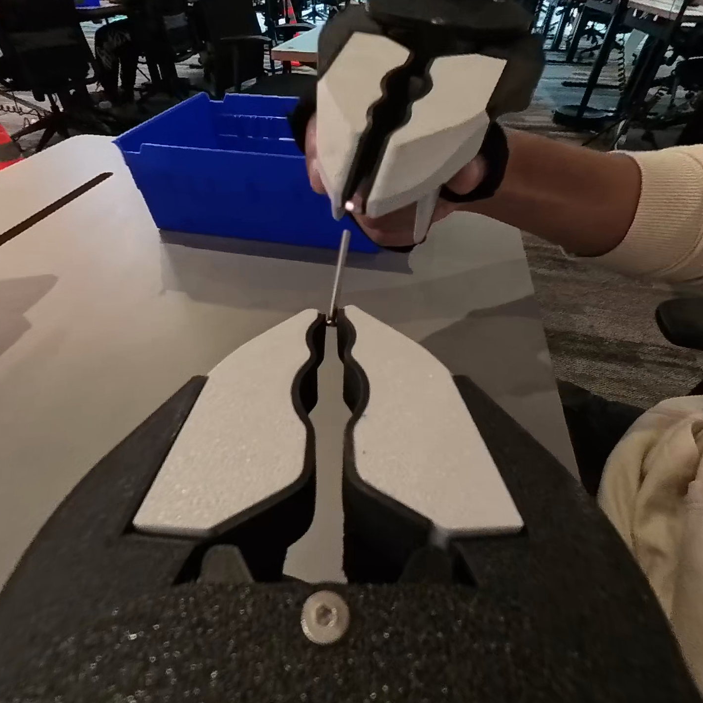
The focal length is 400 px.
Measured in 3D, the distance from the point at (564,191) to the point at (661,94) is 405.0 centimeters.
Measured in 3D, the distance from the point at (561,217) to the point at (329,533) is 28.0 centimeters.
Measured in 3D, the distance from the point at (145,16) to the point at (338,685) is 398.5 centimeters.
